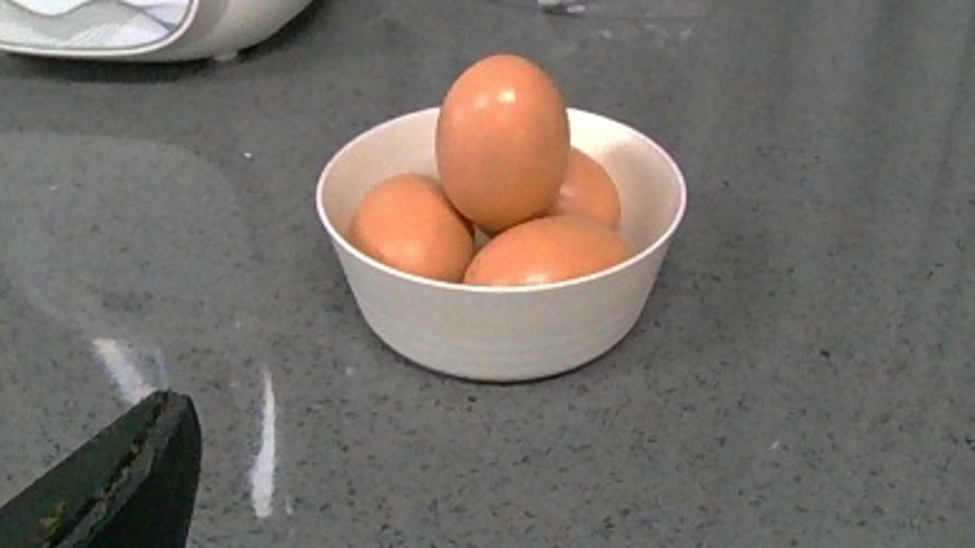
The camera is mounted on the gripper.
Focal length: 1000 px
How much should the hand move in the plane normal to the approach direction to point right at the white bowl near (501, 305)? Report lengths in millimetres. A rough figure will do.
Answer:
left: 10, down: 101
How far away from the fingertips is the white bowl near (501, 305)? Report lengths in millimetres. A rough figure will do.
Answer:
186
